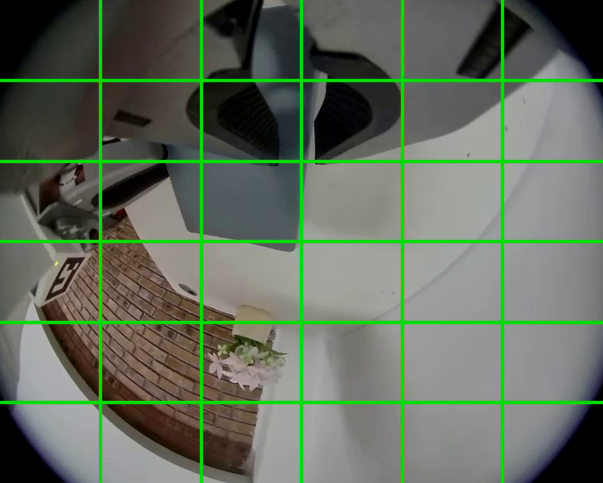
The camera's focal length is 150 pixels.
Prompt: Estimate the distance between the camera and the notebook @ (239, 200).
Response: around 14.0 centimeters

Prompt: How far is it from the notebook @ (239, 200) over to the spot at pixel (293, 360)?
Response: around 61.1 centimeters

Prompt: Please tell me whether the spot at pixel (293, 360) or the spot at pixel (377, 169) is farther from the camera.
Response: the spot at pixel (293, 360)

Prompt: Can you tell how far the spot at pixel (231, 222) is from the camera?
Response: around 15.4 centimeters

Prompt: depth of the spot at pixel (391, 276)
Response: around 20.3 centimeters

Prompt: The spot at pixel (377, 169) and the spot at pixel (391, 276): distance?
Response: around 16.1 centimeters

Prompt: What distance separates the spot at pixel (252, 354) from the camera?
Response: around 26.8 centimeters

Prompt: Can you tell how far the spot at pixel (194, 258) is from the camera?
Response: around 25.4 centimeters

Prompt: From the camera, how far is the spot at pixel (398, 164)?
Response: around 10.9 centimeters

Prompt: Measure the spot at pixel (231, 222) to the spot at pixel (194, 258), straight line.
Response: around 17.6 centimeters

